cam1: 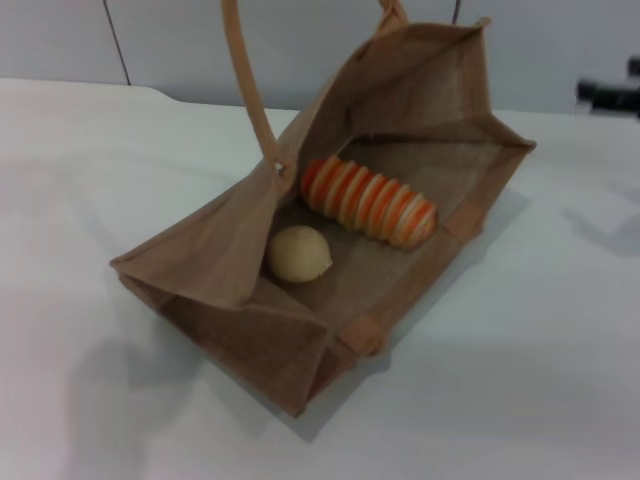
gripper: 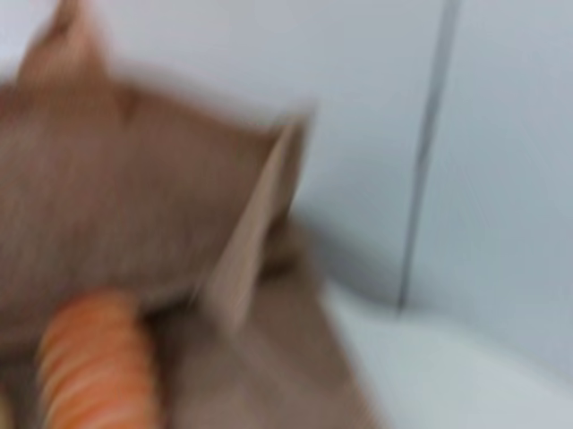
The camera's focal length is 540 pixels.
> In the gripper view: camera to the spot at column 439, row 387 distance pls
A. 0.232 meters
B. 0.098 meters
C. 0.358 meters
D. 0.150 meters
C.
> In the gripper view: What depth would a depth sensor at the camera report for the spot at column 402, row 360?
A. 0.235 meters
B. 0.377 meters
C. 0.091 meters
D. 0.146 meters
B.
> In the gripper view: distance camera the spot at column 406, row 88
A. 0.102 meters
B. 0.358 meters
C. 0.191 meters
B.
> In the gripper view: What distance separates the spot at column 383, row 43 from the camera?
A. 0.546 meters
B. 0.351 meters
B.
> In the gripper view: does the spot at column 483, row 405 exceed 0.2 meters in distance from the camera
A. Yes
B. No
A.
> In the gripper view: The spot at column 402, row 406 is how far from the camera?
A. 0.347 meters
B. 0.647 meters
A.
